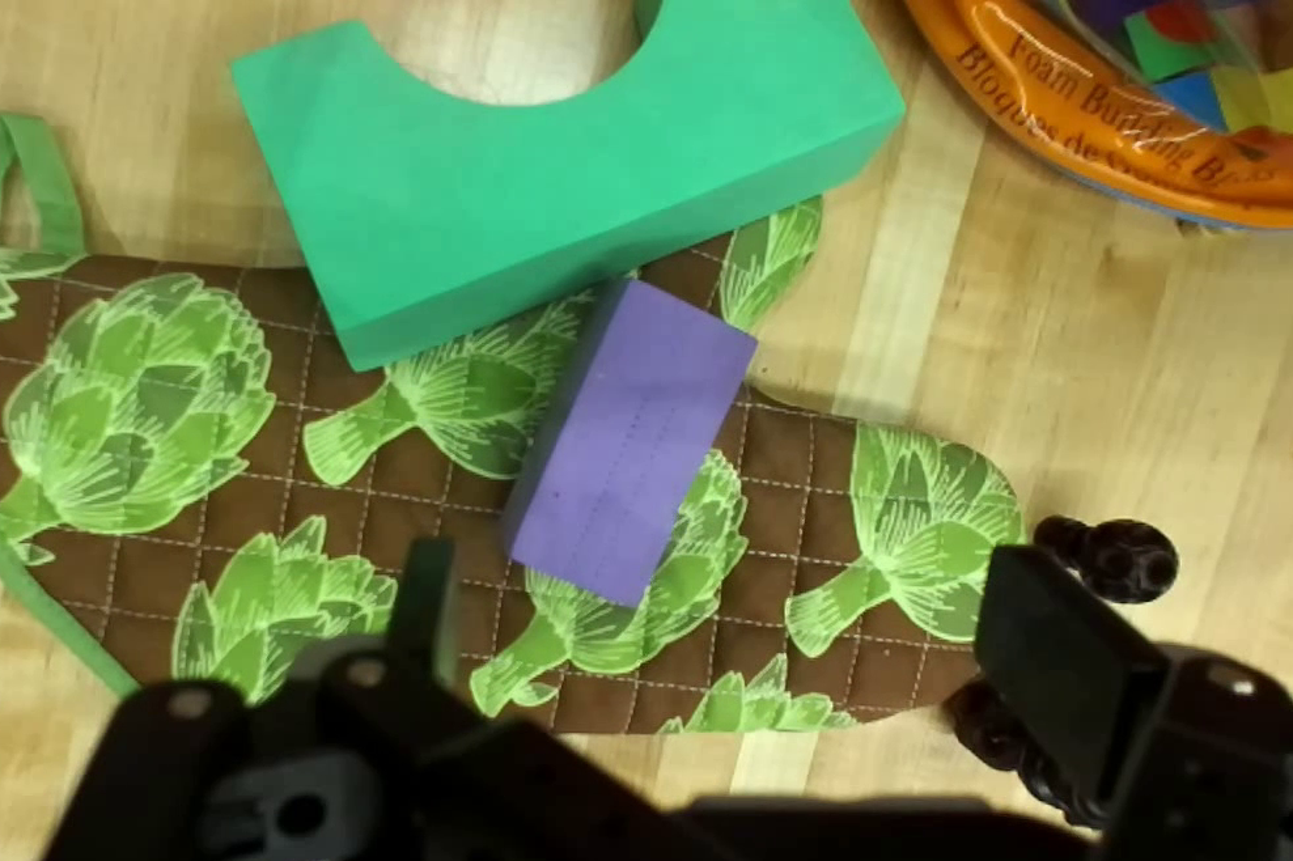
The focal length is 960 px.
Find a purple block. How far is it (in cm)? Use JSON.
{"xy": [647, 390], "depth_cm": 24.0}
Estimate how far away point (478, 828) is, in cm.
8.7
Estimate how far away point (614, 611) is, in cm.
28.5
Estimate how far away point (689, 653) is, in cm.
28.6
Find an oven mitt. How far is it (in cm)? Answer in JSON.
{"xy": [199, 479], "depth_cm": 26.5}
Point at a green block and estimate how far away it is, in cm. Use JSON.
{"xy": [473, 207], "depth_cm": 23.4}
